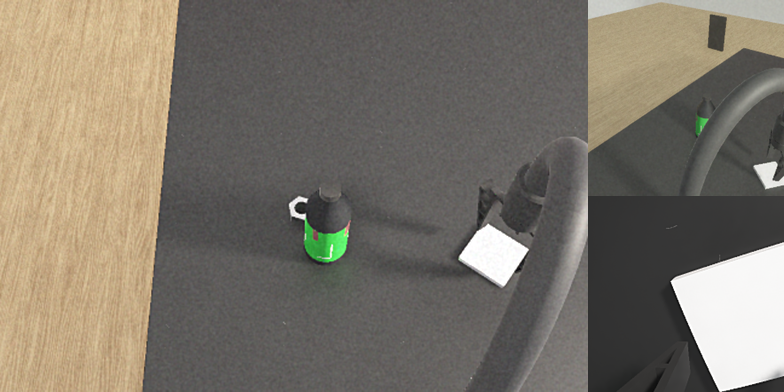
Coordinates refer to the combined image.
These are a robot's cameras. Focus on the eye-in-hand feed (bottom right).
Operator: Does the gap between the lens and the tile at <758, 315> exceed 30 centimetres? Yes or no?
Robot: no
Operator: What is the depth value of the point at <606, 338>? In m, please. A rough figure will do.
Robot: It's roughly 0.19 metres from the lens.
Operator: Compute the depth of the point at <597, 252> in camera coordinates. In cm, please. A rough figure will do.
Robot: Close to 17 centimetres.
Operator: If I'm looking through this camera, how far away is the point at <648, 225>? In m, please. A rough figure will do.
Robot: Maybe 0.16 metres.
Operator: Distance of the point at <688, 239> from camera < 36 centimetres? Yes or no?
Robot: yes
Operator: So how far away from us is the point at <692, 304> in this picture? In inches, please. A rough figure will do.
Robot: The depth is 6 inches.
